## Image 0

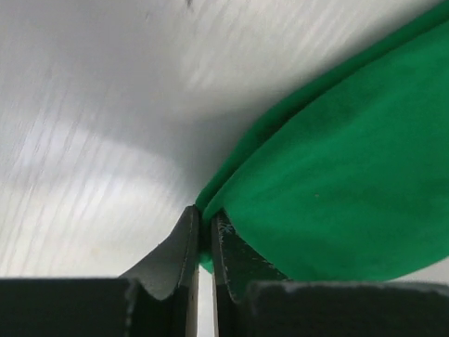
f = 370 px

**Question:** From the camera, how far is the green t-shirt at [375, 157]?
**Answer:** 6.9 inches, roughly.

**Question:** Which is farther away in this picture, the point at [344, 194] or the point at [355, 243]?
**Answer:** The point at [355, 243] lies farther out.

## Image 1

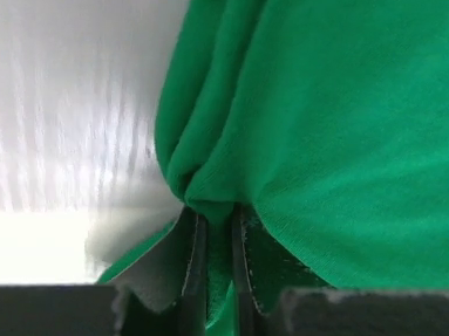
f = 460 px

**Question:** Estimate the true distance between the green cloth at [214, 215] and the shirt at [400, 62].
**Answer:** About 2.4 inches.

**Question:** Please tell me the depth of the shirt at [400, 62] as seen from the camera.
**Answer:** It's roughly 4.3 inches from the lens.

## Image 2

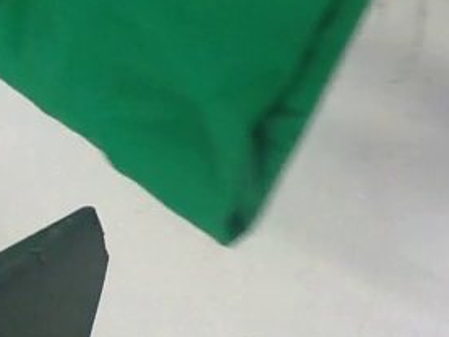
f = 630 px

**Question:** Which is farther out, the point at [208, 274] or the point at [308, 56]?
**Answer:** The farther one is the point at [208, 274].

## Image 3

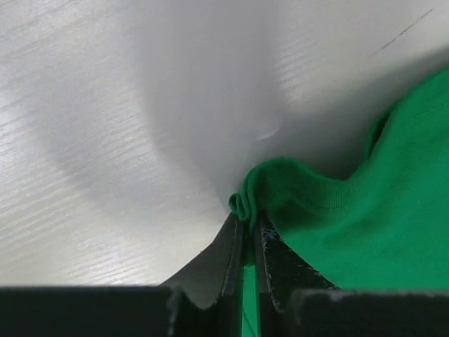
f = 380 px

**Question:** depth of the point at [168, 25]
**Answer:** That's 3.9 inches.

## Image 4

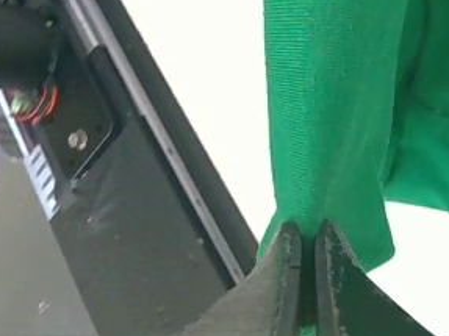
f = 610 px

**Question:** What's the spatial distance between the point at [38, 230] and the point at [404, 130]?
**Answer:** The distance is about 12.8 inches.

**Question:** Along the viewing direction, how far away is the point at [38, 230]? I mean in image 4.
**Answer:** Somewhere near 19.9 inches.

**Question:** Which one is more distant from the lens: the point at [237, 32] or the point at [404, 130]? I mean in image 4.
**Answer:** Farther: the point at [237, 32]

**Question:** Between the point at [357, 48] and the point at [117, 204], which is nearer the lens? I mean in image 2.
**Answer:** The point at [357, 48] is closer.

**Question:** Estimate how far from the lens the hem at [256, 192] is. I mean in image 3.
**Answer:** Maybe 5.4 inches.

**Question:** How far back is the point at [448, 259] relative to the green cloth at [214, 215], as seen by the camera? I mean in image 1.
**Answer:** My estimate is 1.9 inches.

